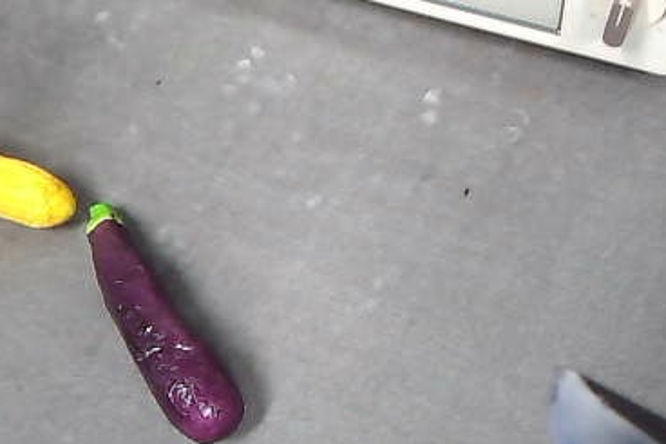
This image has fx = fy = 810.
Operator: What's the fingertip-to-target distance if the target is the purple aubergine located at (198, 395)? In cm, please.
Robot: About 27.1 centimetres
